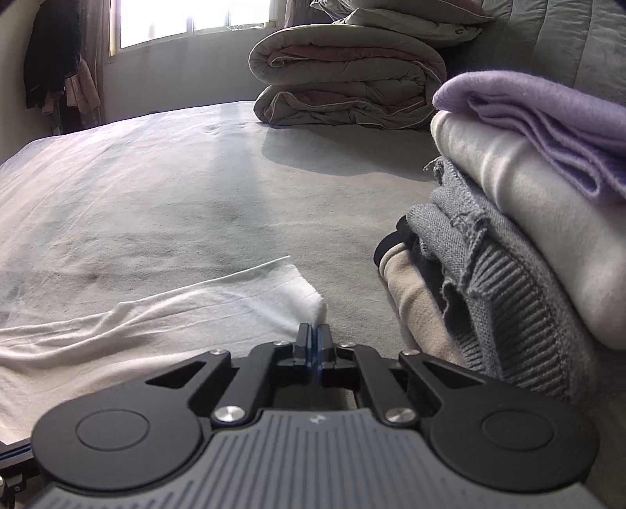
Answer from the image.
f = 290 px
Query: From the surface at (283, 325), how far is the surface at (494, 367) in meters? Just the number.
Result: 0.134
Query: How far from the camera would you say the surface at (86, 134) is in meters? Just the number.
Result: 0.877
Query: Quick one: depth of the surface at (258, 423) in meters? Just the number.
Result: 0.053
